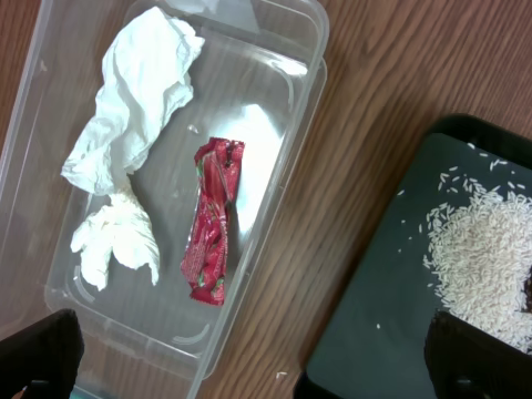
Q: Question for the scene: gripper goes 30 centimetres ahead in its facing direction — is the black tray at pixel (367,361) still beyond it? Write 1 for yes and 0 for no.
A: 0
Q: What forward distance along the gripper's pointing direction separates the fingertips from the red wrapper at pixel (218,155)? A rough figure will do.
A: Roughly 22 centimetres.
Q: What's the image-vertical offset of the black tray at pixel (367,361) from the gripper's line in the wrist camera? A rough figure will do.
A: 20 centimetres down.
Q: Measure the sideways offset of the red wrapper at pixel (218,155) from the jaws. A rough figure will do.
A: 3 centimetres to the left.
Q: Figure out whether the black tray at pixel (367,361) lies left or right of the hand.
A: Right.
